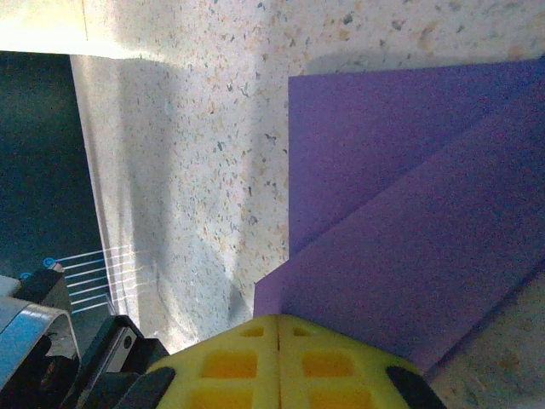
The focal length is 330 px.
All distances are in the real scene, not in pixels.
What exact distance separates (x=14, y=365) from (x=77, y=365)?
51 millimetres

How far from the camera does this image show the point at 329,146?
8.9 cm

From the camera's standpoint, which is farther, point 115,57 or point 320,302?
point 115,57

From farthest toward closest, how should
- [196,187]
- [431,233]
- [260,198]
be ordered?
1. [196,187]
2. [260,198]
3. [431,233]

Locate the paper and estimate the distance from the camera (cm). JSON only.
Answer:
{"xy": [410, 212], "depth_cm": 6.7}

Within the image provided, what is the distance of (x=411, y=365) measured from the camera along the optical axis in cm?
6.3

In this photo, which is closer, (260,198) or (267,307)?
(267,307)

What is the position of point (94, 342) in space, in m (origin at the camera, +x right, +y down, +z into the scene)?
(-0.084, 0.064, 0.155)

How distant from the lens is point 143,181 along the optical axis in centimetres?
27.6

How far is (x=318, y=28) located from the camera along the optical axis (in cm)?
8.9

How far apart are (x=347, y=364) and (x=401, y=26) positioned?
0.072 metres

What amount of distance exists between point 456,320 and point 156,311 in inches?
11.86

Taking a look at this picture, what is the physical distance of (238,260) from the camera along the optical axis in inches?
6.05

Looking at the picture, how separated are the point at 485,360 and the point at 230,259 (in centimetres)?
11.3

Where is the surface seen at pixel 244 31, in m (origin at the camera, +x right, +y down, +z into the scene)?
(-0.010, -0.063, 0.119)

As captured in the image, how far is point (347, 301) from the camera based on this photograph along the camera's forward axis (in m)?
0.076

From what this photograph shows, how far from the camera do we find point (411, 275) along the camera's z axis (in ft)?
0.222

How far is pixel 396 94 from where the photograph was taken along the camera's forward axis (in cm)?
7.1
